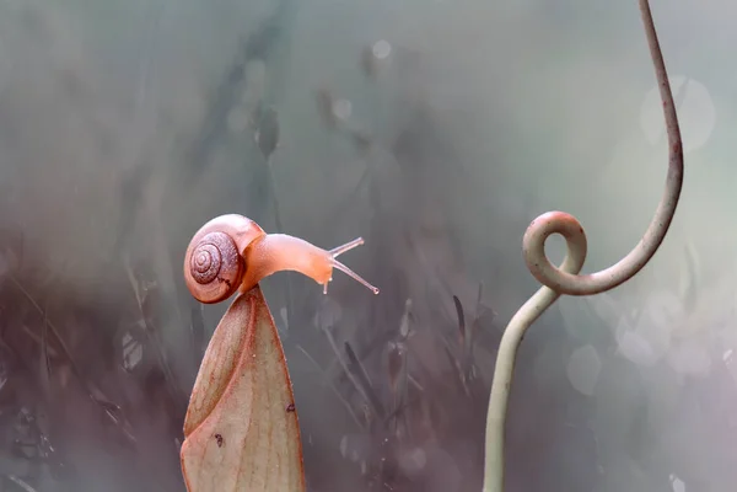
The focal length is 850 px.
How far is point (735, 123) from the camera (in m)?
0.138
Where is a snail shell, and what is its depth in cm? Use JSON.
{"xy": [219, 257], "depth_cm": 10.8}
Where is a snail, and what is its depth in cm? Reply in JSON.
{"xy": [253, 258], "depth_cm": 11.0}
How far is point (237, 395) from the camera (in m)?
0.111
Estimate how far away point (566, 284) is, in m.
0.097
